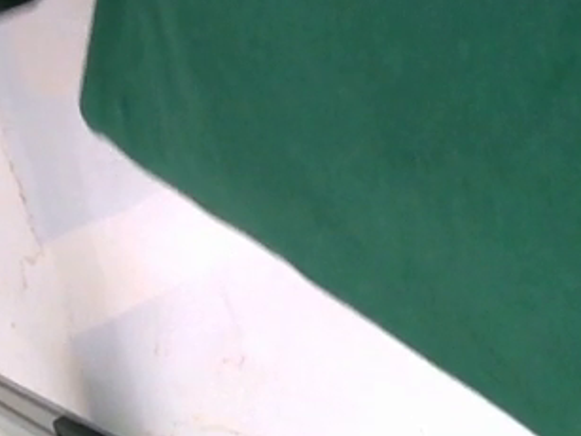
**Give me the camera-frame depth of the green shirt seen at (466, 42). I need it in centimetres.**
23.7 cm

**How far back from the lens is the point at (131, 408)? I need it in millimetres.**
528 mm

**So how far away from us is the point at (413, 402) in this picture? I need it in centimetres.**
32.4 cm

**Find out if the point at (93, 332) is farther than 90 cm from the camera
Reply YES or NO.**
NO

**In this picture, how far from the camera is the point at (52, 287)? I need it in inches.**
21.6 in

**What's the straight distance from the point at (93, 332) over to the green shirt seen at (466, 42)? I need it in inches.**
14.8 in

